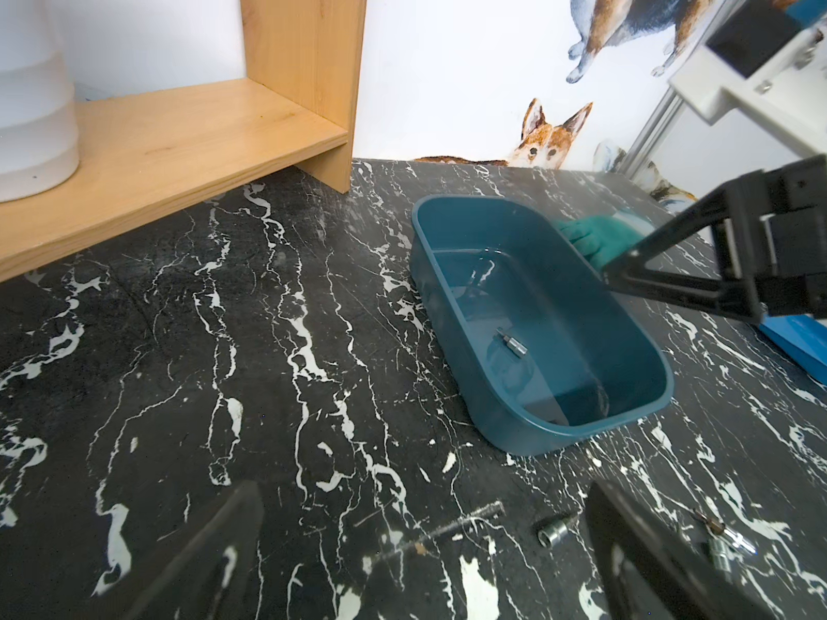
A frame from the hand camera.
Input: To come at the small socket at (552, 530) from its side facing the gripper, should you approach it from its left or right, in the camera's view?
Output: left
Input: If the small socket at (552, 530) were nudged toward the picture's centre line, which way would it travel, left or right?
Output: left
